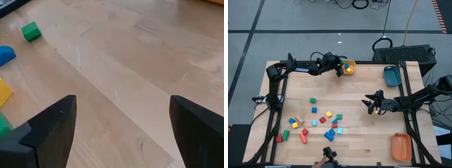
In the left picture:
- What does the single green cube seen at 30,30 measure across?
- 3.1 centimetres
